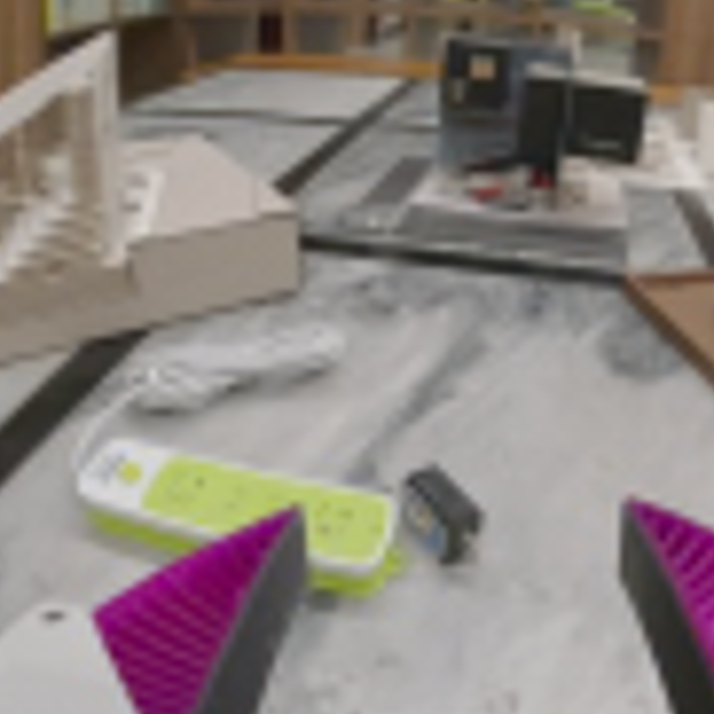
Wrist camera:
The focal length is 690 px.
distance from camera to the spot at x=19, y=200 (inches):
23
distance from camera to the spot at x=639, y=270 (inches):
29
distance from camera to the spot at x=396, y=223 (inches):
33
